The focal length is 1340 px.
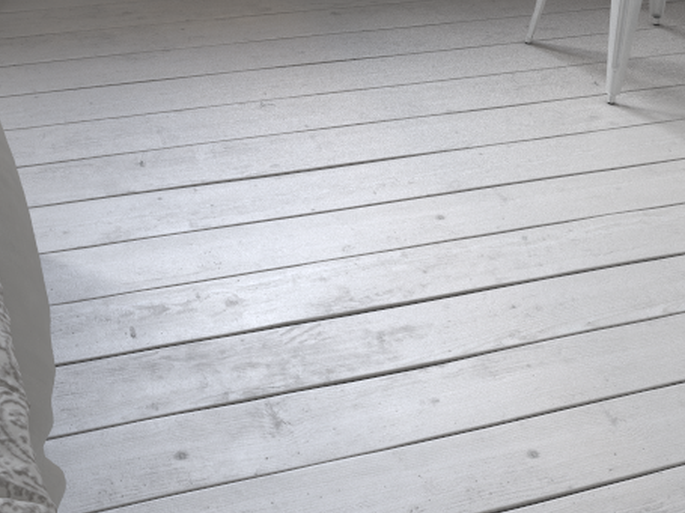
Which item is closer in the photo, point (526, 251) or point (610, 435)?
point (610, 435)

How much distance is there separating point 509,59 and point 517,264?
0.96 meters

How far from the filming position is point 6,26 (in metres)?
3.35

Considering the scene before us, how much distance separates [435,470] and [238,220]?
0.79m

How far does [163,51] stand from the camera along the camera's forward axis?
3226 mm

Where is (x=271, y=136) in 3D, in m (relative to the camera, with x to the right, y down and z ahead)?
(-0.15, -0.26, 2.84)

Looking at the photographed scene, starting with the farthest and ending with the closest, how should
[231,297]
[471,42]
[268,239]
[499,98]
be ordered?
[471,42], [499,98], [268,239], [231,297]

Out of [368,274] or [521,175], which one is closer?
[368,274]

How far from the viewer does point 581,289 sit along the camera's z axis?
2333 mm

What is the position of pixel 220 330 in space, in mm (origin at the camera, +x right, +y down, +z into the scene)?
(-196, 118, 2226)

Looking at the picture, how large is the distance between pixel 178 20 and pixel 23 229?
190 cm

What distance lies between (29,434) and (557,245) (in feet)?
4.84

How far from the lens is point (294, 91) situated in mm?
3043

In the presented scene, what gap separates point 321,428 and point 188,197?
0.75m

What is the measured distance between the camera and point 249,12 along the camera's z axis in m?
3.46

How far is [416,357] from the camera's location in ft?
7.09

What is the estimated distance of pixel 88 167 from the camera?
271 cm

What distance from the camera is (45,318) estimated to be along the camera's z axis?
148 centimetres

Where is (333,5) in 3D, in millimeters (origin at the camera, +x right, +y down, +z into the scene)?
(-25, -666, 3520)

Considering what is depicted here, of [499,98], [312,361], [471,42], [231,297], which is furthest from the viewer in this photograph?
[471,42]

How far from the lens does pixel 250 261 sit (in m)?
2.41

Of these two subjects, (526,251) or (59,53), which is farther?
(59,53)

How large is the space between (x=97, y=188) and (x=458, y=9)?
1279mm
